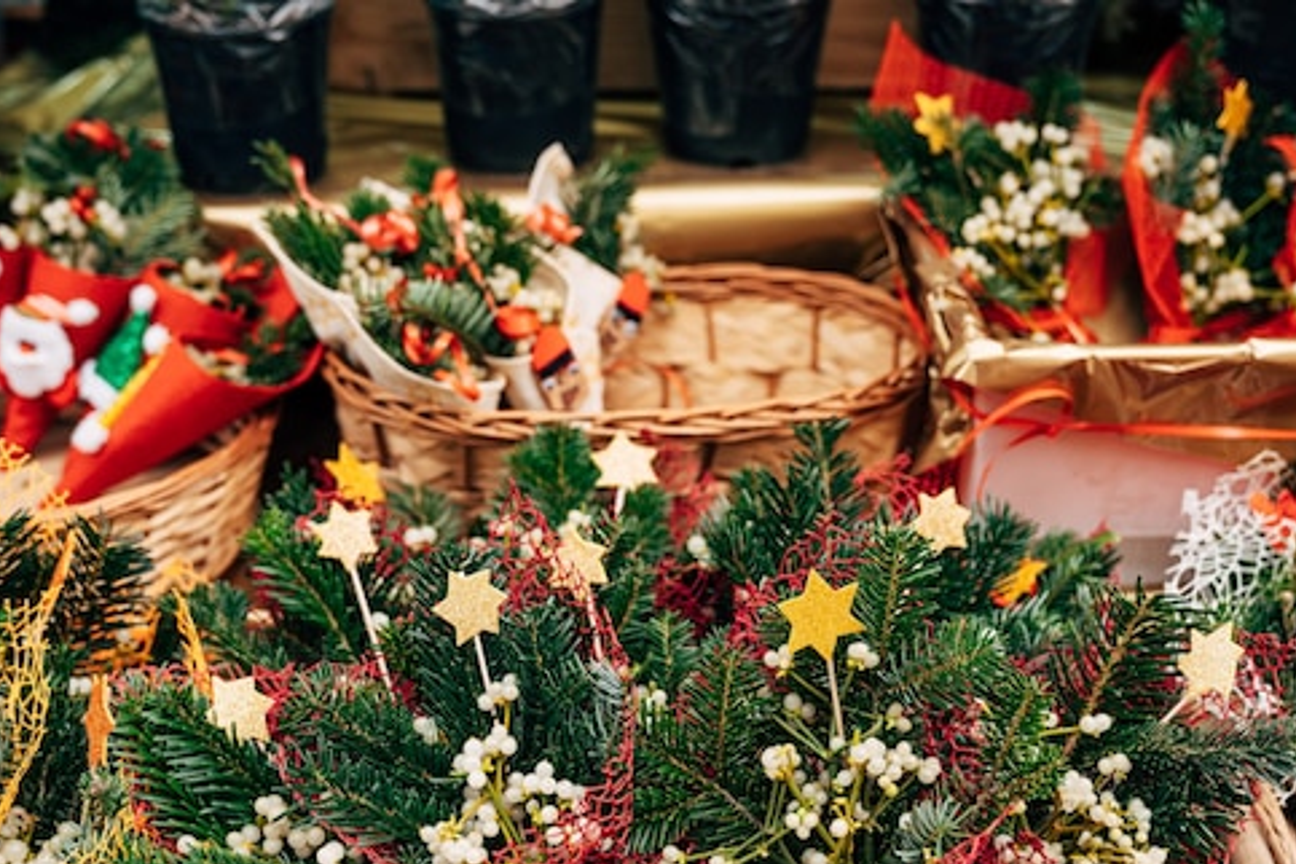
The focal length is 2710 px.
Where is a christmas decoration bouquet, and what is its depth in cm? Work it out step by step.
Location: (940, 731)
Endpoints: (634, 677), (1283, 774)
Size in the image = √((1283 − 634)² + (774 − 677)²) = 656 px
Actual size ≈ 32.0 cm
Distance = focal length × actual size ÷ size in the image = 2710 × 32.0 ÷ 656 = 132.2 cm
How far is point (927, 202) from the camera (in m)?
1.735
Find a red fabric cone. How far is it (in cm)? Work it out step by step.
Location: (165, 419)
Endpoints: (60, 476), (320, 347)
Size in the image = √((320 − 60)² + (476 − 347)²) = 290 px
Actual size ≈ 17.8 cm
Distance = focal length × actual size ÷ size in the image = 2710 × 17.8 ÷ 290 = 166.3 cm
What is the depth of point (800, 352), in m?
1.817
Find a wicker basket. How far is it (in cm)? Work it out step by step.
Location: (685, 382)
Endpoints: (347, 441), (916, 339)
Size in the image = √((916 − 347)² + (441 − 339)²) = 578 px
Actual size ≈ 38.5 cm
Distance = focal length × actual size ÷ size in the image = 2710 × 38.5 ÷ 578 = 180.5 cm
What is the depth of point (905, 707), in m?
1.316
